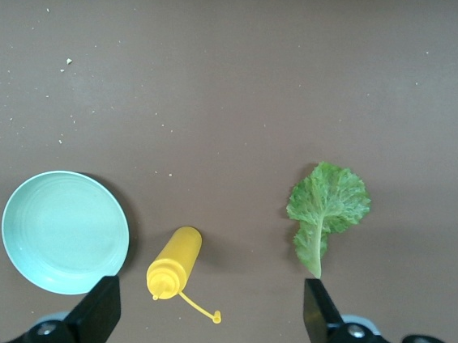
Scanning this image left to right, as in English, would you reach the green lettuce leaf before or after the centre?

after

Discarding the one that sits higher in the picture, which of the green lettuce leaf or the yellow squeeze bottle at pixel (x=169, y=271) is kept?

the yellow squeeze bottle

If the gripper drifted off the green lettuce leaf and ended up over the yellow squeeze bottle at pixel (x=169, y=271), which way did it drift, left or right?

left

A crop window starts centred on the image; to bring it closer to the mint-green plate at pixel (x=65, y=228), should it slide right or left?

left

